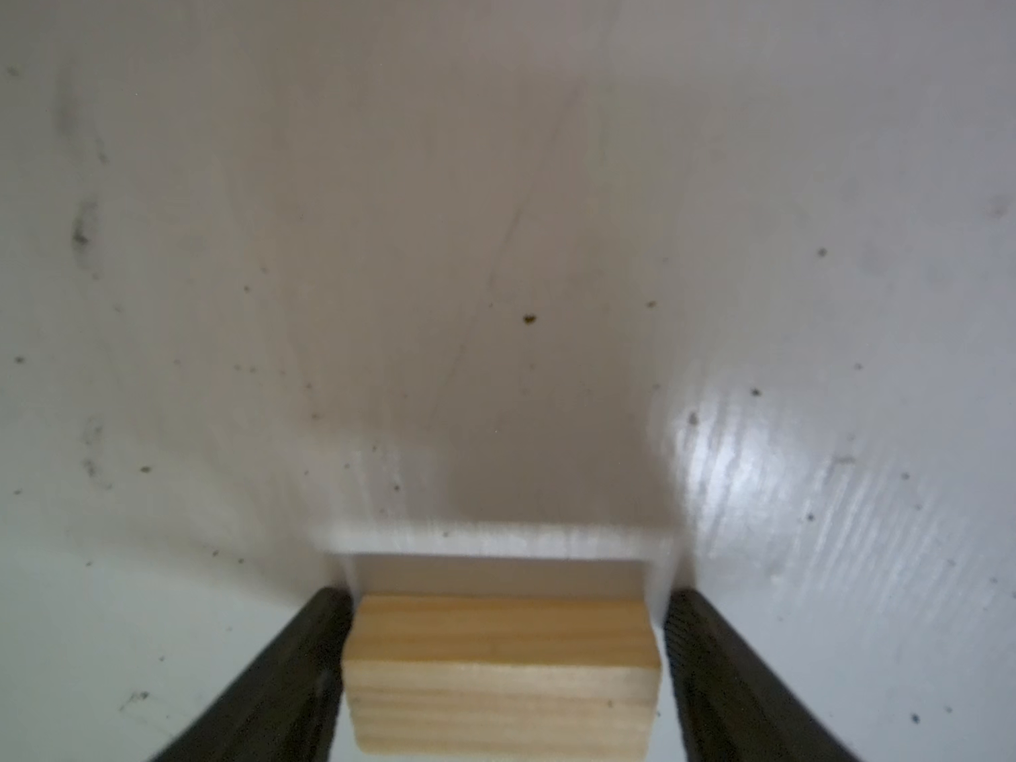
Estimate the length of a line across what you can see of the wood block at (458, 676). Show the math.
Physical size ~ 5.7 cm
Endpoints: (343, 674), (659, 681)
Size in the image = sqrt((659 - 343)**2 + (681 - 674)**2) = 316 px
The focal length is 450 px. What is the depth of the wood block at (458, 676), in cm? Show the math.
Distance from the camera = focal length * physical size / size in the image = 450 * 5.7 / 316 = 8.1 cm
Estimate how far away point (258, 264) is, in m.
0.068
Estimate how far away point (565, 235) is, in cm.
6.5
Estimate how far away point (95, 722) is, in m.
0.118
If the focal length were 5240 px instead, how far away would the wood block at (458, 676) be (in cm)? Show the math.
Distance from the camera = focal length * physical size / size in the image = 5240 * 5.7 / 316 = 94.5 cm
